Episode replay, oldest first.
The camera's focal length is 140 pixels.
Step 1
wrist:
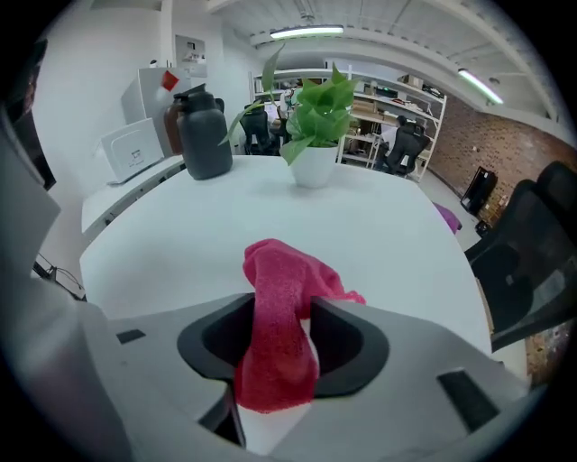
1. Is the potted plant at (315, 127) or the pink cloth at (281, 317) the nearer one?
the pink cloth
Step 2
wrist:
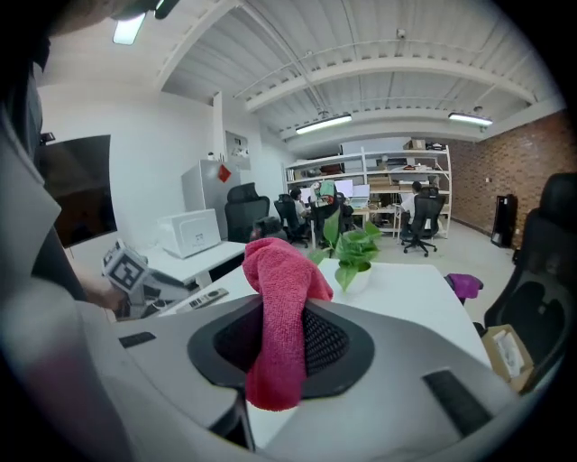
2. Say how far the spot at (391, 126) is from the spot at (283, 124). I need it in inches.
105.4 inches
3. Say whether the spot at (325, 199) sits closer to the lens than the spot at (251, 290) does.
no
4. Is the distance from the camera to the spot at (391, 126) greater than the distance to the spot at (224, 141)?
yes
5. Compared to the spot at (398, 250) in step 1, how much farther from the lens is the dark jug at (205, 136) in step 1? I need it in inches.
3.7 inches
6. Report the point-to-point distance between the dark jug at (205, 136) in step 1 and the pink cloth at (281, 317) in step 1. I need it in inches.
14.5 inches
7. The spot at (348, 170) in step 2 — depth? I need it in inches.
180.0 inches
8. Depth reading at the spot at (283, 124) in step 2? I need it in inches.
113.8 inches
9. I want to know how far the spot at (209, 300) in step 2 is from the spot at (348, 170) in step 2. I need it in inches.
215.9 inches
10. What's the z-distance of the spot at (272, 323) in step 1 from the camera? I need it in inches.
3.0 inches
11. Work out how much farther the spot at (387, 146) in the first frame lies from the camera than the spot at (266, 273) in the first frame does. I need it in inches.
62.0 inches
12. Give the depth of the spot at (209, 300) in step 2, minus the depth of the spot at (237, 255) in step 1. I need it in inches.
7.8 inches
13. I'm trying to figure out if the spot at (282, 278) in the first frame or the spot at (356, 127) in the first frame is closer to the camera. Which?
the spot at (282, 278) in the first frame
